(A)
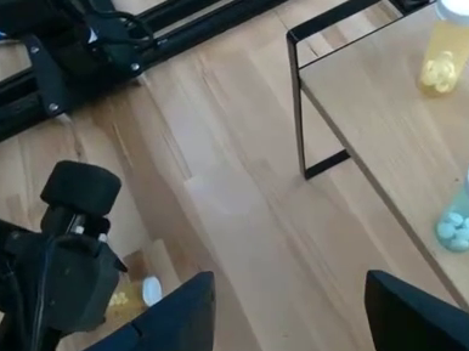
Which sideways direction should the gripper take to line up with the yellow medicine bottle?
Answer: right
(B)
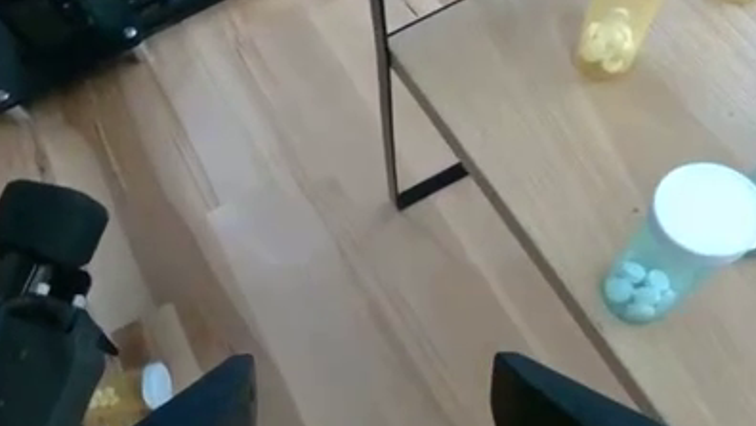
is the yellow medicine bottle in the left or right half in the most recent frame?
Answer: right
